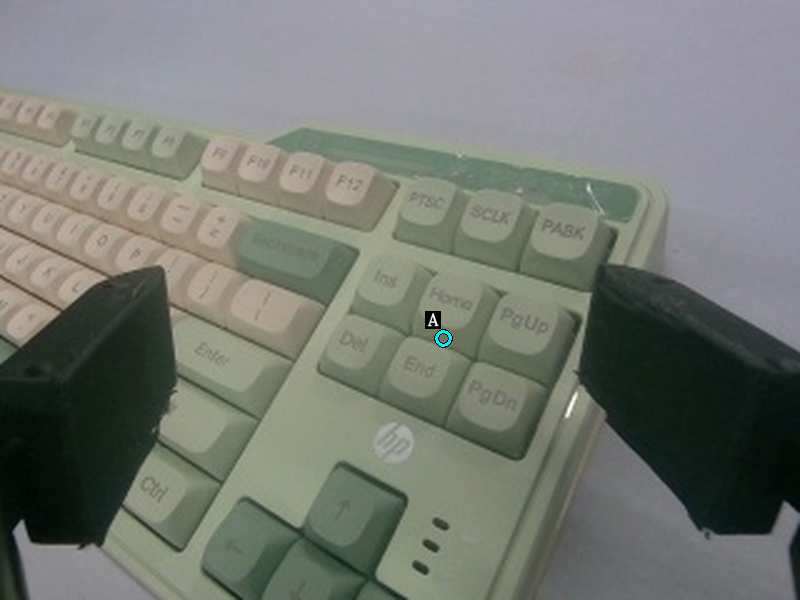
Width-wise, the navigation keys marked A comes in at 16 mm.
